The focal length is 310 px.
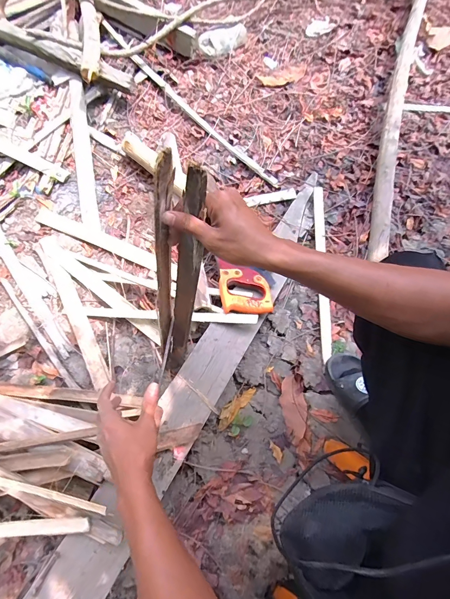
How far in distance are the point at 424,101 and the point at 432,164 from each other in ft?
0.937

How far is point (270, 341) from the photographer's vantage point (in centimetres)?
76.3

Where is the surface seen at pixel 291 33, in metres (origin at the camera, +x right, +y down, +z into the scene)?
(0.267, -1.063, 1.255)

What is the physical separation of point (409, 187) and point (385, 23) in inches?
32.27

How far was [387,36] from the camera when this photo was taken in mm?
1199

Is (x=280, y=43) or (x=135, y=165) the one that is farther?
(x=280, y=43)

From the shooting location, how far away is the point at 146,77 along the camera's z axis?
1.153m

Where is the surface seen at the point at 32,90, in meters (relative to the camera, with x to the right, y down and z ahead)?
(-0.661, -0.717, 1.079)

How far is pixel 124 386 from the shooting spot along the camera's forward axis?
28.45 inches

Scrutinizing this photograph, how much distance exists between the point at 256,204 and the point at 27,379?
72.6cm

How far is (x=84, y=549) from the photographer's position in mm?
511

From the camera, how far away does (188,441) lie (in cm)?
58.0

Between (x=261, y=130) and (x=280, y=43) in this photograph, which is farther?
(x=280, y=43)

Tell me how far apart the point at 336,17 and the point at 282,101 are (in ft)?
1.967

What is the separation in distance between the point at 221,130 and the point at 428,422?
976 mm

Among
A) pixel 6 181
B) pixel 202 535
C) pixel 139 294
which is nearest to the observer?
pixel 202 535

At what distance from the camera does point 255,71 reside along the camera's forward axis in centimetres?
115.0

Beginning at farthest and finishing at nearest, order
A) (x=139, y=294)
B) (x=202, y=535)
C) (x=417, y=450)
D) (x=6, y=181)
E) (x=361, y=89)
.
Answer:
(x=361, y=89)
(x=6, y=181)
(x=139, y=294)
(x=202, y=535)
(x=417, y=450)

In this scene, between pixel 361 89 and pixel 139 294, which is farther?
pixel 361 89

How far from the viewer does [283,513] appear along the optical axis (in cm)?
65.7

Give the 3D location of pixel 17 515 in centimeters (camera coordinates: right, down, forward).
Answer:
(-41.9, 43.6, 63.5)

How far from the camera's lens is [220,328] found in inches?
27.35

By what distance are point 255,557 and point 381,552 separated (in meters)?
0.342
